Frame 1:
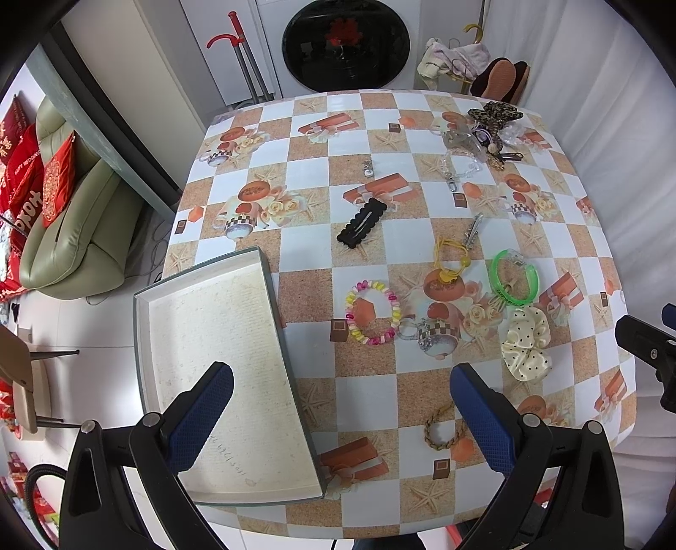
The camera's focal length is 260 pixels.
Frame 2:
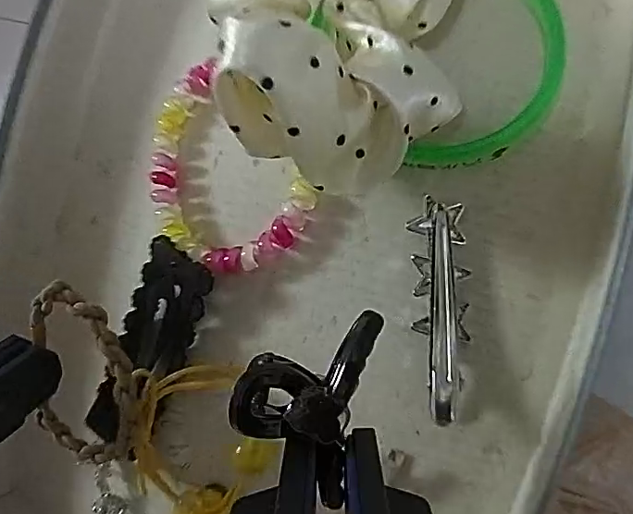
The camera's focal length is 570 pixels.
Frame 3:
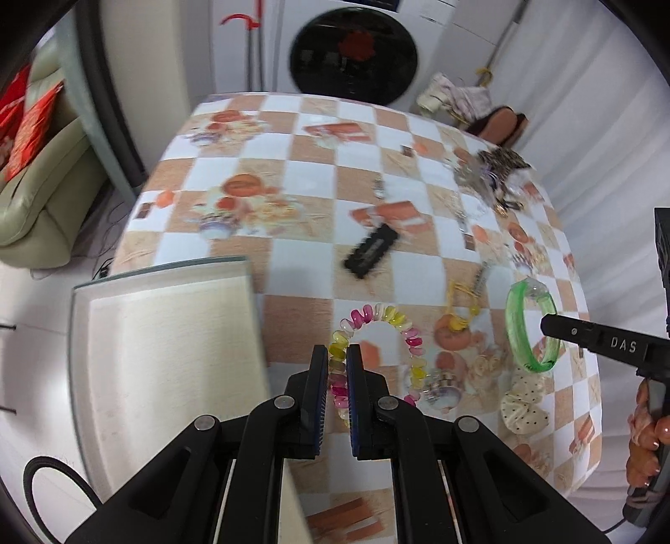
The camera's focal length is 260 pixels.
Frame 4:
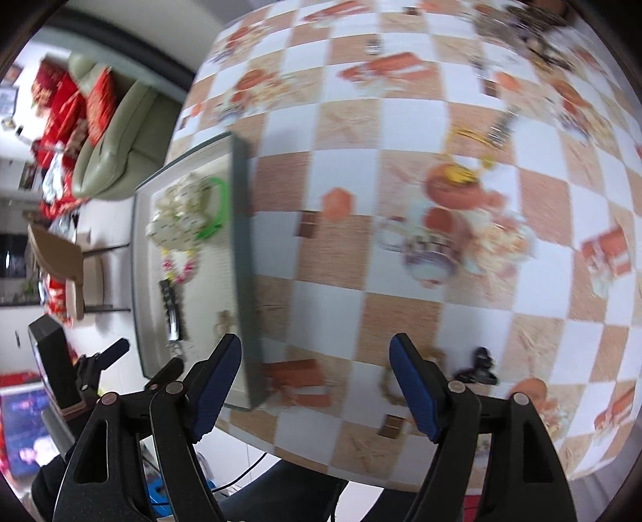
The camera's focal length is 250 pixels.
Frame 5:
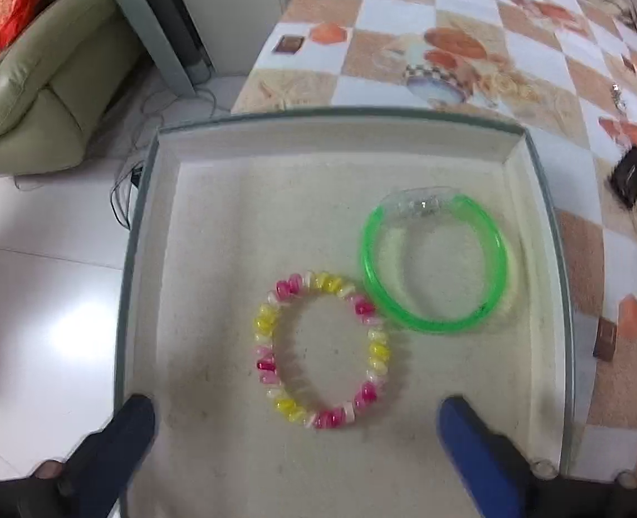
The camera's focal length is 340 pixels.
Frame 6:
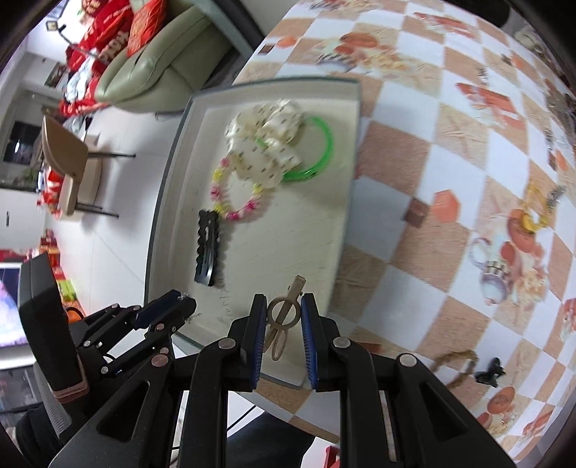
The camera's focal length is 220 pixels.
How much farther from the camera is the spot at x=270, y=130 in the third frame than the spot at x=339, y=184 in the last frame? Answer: 141 millimeters.
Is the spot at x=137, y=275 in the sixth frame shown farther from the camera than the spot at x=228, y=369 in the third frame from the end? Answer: Yes.
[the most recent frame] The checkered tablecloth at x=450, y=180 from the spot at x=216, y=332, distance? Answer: About 295 millimeters.
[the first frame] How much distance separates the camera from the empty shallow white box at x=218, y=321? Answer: About 302 millimeters.
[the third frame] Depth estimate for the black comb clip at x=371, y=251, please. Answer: About 279 millimeters.
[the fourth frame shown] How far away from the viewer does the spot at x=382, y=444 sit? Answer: About 192 millimeters.
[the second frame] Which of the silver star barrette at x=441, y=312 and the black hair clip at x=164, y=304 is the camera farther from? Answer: The black hair clip.
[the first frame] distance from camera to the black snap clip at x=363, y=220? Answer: About 328 millimeters.
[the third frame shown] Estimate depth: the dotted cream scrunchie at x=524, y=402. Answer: About 209 millimeters.
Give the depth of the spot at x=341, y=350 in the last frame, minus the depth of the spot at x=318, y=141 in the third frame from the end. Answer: -152 millimeters.
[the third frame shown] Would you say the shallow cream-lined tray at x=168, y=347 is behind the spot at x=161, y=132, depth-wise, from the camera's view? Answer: No.
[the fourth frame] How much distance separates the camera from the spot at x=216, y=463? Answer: About 1085 millimeters.
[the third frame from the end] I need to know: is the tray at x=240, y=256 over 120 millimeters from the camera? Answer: Yes.
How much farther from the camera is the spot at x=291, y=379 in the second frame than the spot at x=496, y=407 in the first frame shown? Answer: 56 millimeters.
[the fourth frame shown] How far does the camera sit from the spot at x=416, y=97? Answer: About 183 millimeters.
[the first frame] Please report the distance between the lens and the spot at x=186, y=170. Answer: About 882 millimeters.
